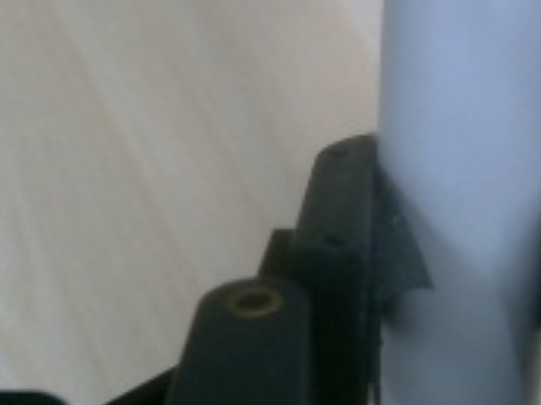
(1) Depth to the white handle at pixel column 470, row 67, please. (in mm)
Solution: Roughly 79 mm from the viewpoint.
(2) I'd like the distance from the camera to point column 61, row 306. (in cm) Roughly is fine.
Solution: Maybe 22 cm.
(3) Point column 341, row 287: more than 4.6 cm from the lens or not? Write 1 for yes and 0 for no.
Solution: 1
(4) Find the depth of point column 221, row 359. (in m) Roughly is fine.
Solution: The depth is 0.06 m.
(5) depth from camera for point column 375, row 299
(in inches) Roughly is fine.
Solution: 3 in.
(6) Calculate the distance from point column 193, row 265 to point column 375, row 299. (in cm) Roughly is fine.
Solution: Roughly 14 cm.
